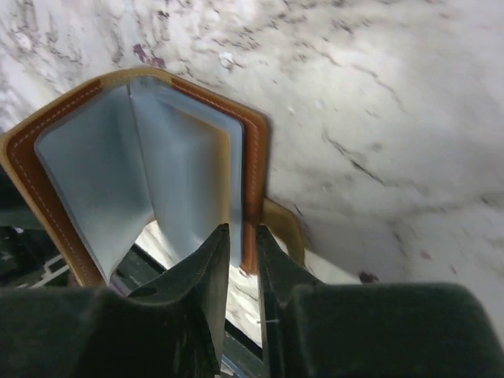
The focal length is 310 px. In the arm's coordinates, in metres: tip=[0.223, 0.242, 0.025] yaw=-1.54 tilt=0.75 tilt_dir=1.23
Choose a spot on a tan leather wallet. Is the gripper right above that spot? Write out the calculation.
Tan leather wallet: pixel (71, 157)
Spot straight below the gripper: (253, 223)
Error right in the picture ≈ -0.066 m
Error up in the picture ≈ 0.036 m
Picture right, in the arm's axes = (cos(yaw), sin(yaw)) = (cos(-1.54), sin(-1.54)) = (0.031, -1.000)
Picture up, in the arm's axes = (-sin(yaw), cos(yaw)) = (1.000, 0.031)
Move = error right × picture right + error up × picture up = -0.066 × (0.031, -1.000) + 0.036 × (1.000, 0.031) = (0.034, 0.067) m
Target = tip + move = (0.223, 0.242) + (0.034, 0.067) = (0.257, 0.309) m
Distance to move = √(0.034² + 0.067²) = 0.075 m
Lined up (within 0.02 m)? 0.075 ≥ 0.02, so no
